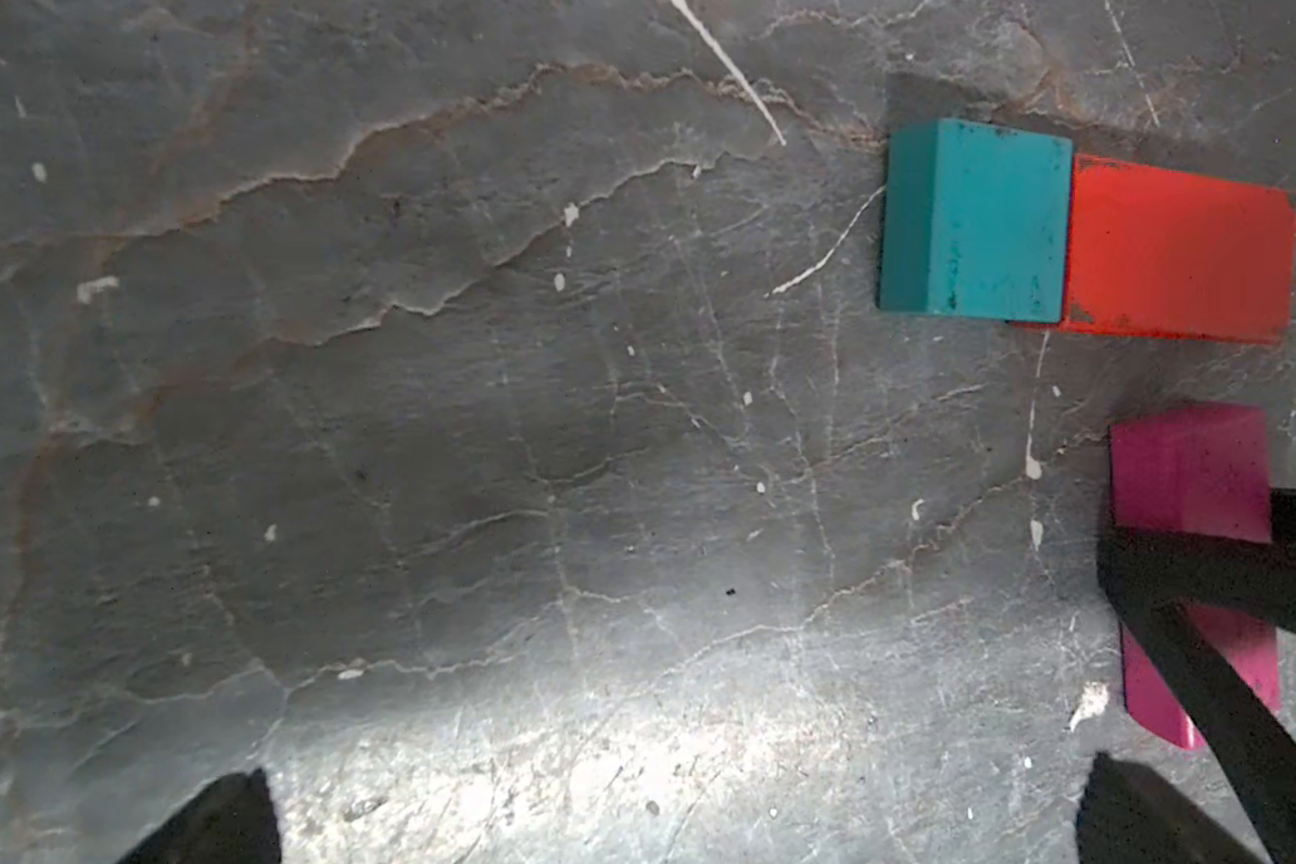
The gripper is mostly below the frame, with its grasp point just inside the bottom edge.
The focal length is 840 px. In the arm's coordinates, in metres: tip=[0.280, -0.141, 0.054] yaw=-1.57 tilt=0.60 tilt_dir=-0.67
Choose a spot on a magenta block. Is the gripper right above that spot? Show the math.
Magenta block: pixel (1186, 479)
Spot straight below the gripper: (576, 688)
Error right in the picture ≈ 0.119 m
Error up in the picture ≈ 0.026 m
Picture right, in the arm's axes = (cos(yaw), sin(yaw)) = (cos(-1.57), sin(-1.57)) = (0.001, -1.000)
Picture up, in the arm's axes = (-sin(yaw), cos(yaw)) = (1.000, 0.001)
Move = error right × picture right + error up × picture up = 0.119 × (0.001, -1.000) + 0.026 × (1.000, 0.001) = (0.026, -0.119) m
Goal = tip + move = (0.280, -0.141) + (0.026, -0.119) = (0.306, -0.260) m
Distance to move = √(0.026² + (-0.119)²) = 0.122 m
Lined up (within 0.02 m)? 0.122 ≥ 0.02, so no
